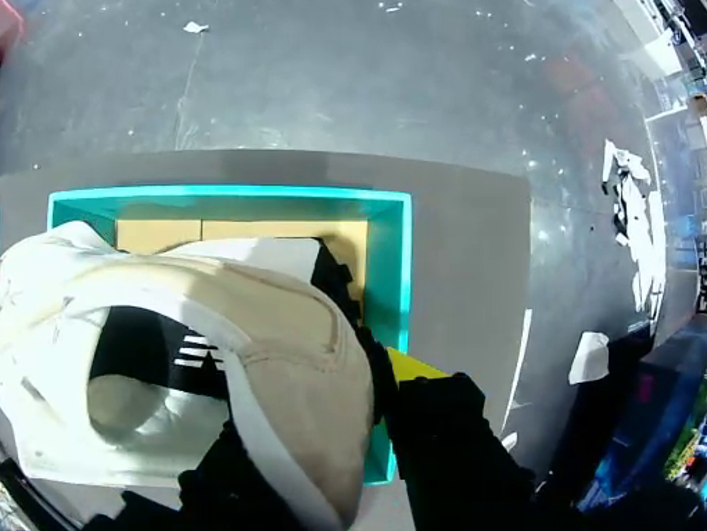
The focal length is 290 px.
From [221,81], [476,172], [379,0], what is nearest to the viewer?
[476,172]

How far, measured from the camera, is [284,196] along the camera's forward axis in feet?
0.734

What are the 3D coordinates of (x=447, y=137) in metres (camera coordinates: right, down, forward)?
(0.435, -0.586, 1.224)

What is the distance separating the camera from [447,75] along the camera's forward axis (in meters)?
1.205

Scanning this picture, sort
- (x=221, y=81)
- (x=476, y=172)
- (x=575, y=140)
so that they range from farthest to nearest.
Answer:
(x=575, y=140), (x=221, y=81), (x=476, y=172)

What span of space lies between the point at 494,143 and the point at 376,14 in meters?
0.925

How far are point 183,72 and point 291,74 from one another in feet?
1.741

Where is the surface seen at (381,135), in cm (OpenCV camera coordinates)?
(12.2, -55.6, 116.8)

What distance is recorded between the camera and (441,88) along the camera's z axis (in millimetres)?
1204

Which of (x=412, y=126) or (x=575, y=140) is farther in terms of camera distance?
(x=575, y=140)

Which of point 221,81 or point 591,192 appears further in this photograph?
point 591,192

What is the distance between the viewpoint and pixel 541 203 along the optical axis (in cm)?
134.4

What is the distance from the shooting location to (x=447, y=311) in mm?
404

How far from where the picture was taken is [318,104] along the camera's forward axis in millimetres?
1110

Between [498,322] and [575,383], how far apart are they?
1846 mm

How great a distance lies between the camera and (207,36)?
966 mm

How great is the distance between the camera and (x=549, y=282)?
54.18 inches

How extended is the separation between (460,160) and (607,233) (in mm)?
1354

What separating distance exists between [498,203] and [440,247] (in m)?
0.126

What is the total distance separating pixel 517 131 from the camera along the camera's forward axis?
1299 millimetres

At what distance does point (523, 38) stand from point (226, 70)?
1884 millimetres

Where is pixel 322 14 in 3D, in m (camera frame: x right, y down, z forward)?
(-0.160, -1.239, 1.061)
